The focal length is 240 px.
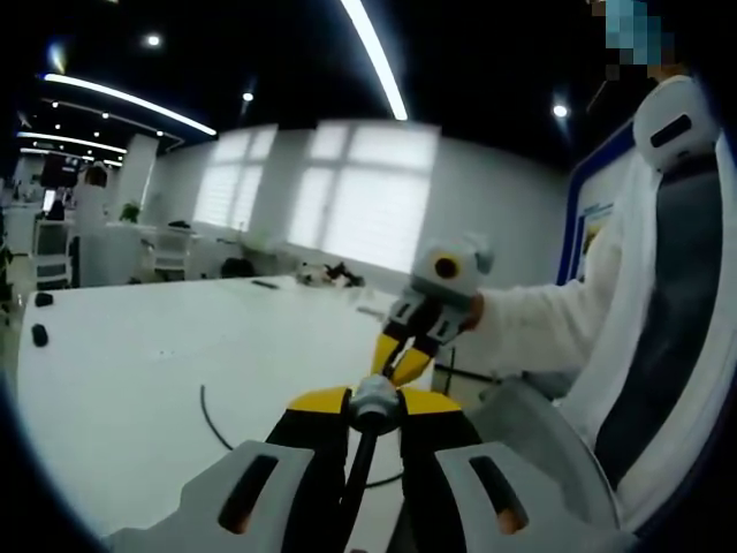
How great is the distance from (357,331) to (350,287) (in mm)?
1005

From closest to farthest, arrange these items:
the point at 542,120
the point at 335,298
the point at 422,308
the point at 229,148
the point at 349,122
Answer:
1. the point at 422,308
2. the point at 335,298
3. the point at 542,120
4. the point at 349,122
5. the point at 229,148

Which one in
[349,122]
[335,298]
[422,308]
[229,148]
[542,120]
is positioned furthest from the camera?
[229,148]

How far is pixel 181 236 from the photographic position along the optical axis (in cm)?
232.1

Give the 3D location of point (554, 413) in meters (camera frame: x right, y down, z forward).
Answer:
(0.230, 0.168, 0.207)

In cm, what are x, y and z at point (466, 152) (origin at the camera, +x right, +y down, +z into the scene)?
(103.2, -137.4, 225.4)

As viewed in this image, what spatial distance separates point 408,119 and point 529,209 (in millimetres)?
1689

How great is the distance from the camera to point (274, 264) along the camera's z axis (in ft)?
8.14

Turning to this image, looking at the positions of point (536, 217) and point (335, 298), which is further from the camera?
point (536, 217)

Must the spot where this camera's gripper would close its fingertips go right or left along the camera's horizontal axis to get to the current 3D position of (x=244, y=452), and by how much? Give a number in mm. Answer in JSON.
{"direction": "left", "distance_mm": 40}

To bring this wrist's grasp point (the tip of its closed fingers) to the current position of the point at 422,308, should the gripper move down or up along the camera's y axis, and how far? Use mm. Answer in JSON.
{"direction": "up", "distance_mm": 26}

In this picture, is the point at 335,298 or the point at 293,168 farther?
the point at 293,168

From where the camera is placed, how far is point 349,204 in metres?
2.64

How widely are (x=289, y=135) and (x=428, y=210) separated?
215.6 centimetres

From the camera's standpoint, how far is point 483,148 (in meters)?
2.20

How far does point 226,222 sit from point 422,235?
2794 mm

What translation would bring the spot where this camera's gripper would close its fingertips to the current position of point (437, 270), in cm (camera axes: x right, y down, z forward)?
(6.6, -6.8, 14.0)

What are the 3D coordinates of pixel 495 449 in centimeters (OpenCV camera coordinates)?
(3.6, 4.9, 5.1)

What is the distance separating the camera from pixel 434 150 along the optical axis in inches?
92.80

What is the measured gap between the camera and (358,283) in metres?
2.05

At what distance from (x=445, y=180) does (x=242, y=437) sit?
103.24 inches

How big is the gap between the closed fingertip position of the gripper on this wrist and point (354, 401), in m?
0.03

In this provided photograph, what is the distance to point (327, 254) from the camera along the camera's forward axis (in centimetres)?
273.6

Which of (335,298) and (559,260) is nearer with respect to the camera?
(335,298)

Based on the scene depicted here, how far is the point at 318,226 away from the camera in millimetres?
2748

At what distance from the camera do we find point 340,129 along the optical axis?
2611mm

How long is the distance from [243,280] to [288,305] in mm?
443
